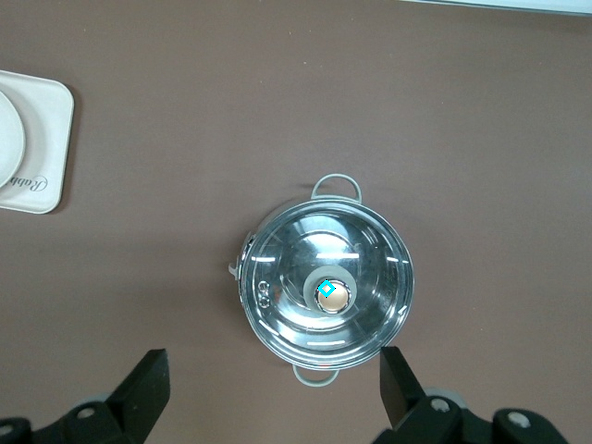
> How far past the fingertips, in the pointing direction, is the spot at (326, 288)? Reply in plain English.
It's 11.0 inches.
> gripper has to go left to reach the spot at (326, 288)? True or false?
False.
